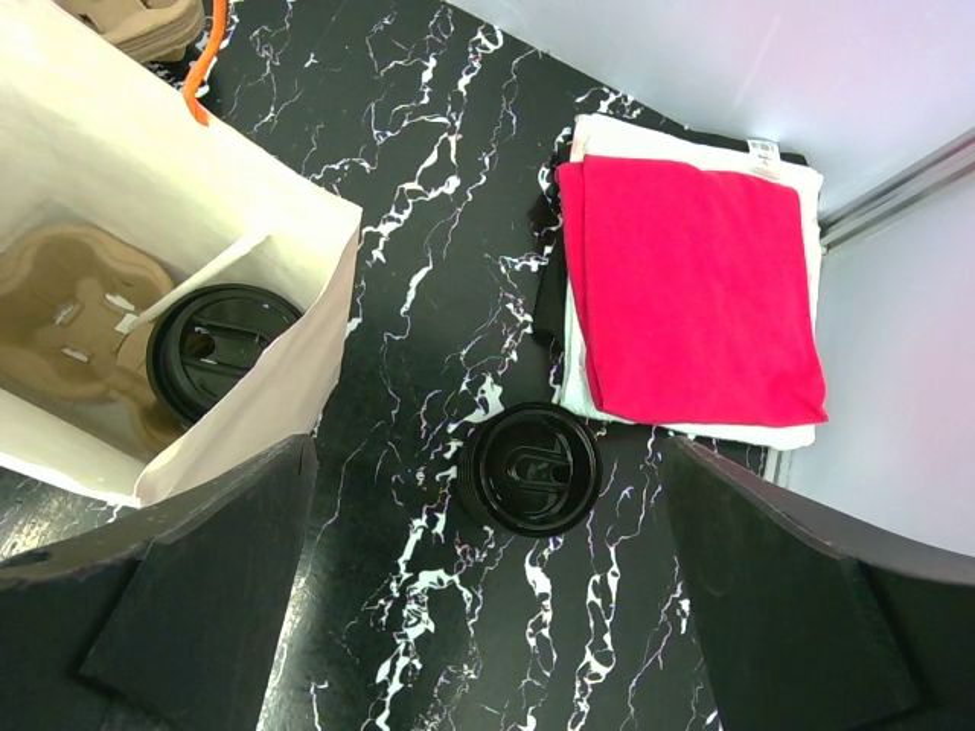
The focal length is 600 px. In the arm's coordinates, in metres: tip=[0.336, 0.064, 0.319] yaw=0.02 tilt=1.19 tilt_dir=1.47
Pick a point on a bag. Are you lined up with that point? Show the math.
Bag: at (92, 137)
Where the gripper would land if lowered vertically: (375, 523)
Offset right in the picture ≈ -0.148 m
Offset up in the picture ≈ 0.151 m
Picture right, in the arm's axes = (cos(yaw), sin(yaw)) = (cos(0.02), sin(0.02)) = (1.000, 0.020)
Picture up, in the arm's axes = (-sin(yaw), cos(yaw)) = (-0.020, 1.000)
Move = offset right × picture right + offset up × picture up = -0.148 × (1.000, 0.020) + 0.151 × (-0.020, 1.000) = (-0.151, 0.148) m
New position = tip + move = (0.336, 0.064) + (-0.151, 0.148) = (0.185, 0.212) m
Distance to move = √((-0.151)² + 0.148²) = 0.211 m
Lined up (within 0.02 m)? 0.211 ≥ 0.02, so no
